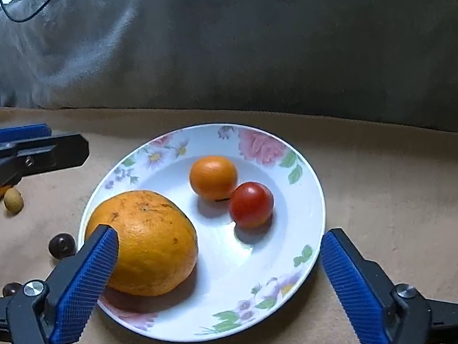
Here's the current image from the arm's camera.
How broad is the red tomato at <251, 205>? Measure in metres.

about 0.030 m

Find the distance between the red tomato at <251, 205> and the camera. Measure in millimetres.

about 190 mm

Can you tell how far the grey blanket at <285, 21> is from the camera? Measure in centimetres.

about 20.7 cm

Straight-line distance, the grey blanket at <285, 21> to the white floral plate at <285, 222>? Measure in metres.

about 0.152 m

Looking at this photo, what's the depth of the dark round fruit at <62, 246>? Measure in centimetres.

about 20.5 cm

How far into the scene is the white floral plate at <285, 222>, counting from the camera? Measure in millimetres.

about 189 mm

